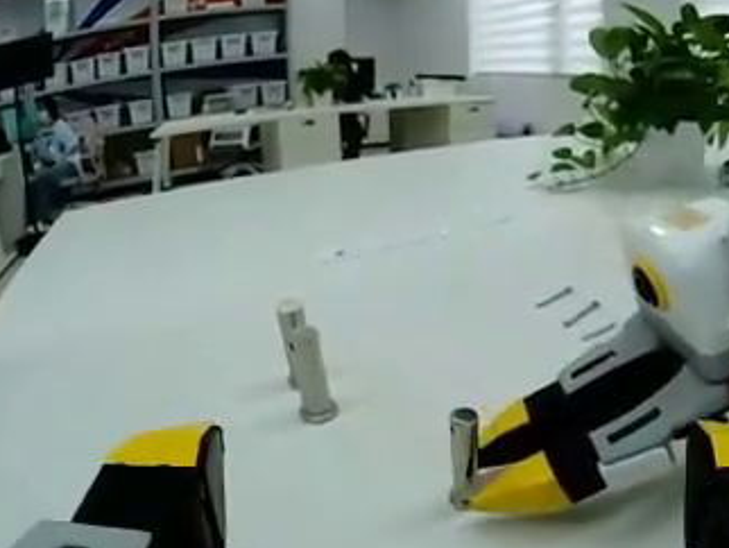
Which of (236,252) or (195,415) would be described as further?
(236,252)

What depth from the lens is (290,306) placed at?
1.087ft

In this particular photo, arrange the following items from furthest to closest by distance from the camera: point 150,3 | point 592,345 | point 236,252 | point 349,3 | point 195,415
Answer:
1. point 349,3
2. point 150,3
3. point 236,252
4. point 592,345
5. point 195,415

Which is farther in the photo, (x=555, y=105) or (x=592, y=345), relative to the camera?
(x=555, y=105)

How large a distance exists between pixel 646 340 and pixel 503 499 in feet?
0.352

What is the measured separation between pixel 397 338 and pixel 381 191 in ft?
1.662

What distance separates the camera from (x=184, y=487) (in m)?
0.086

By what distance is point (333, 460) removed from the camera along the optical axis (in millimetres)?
277

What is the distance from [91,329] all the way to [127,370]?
0.109 meters

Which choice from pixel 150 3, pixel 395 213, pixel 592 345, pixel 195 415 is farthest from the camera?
pixel 150 3

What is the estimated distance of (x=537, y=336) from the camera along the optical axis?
37.7 cm

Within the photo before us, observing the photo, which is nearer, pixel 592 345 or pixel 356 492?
pixel 356 492

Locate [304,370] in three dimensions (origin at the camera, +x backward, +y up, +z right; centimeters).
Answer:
(-30.0, -6.1, -3.9)

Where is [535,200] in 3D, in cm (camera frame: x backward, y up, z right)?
(-74.2, 11.9, 27.9)

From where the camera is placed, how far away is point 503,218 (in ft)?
2.193

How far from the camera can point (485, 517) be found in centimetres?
22.4

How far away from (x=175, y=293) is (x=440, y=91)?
3692 millimetres

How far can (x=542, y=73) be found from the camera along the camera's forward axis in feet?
10.778

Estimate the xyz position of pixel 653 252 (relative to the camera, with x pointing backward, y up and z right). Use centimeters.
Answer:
(-16.8, 0.7, 11.6)

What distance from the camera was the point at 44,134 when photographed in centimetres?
338.2

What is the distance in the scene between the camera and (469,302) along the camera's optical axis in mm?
445

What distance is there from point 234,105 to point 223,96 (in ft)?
0.545

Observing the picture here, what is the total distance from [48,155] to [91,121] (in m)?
1.133
